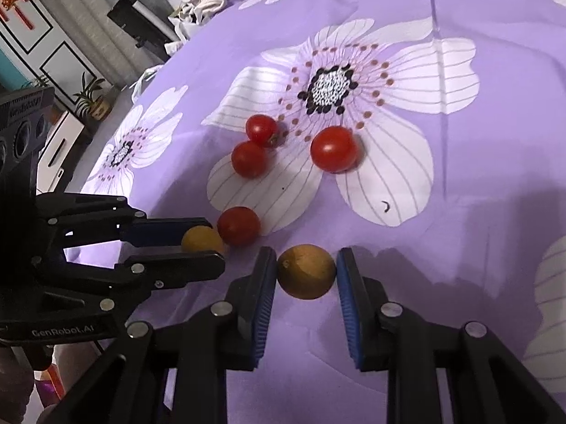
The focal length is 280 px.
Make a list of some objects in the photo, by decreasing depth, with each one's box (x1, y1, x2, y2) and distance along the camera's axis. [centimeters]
potted plant: [74, 73, 111, 121]; 164.9 cm
red cherry tomato: [246, 114, 279, 147]; 21.8 cm
red cherry tomato: [231, 141, 268, 179]; 20.8 cm
red cherry tomato: [310, 126, 359, 173]; 17.8 cm
red cherry tomato: [217, 207, 261, 246]; 17.5 cm

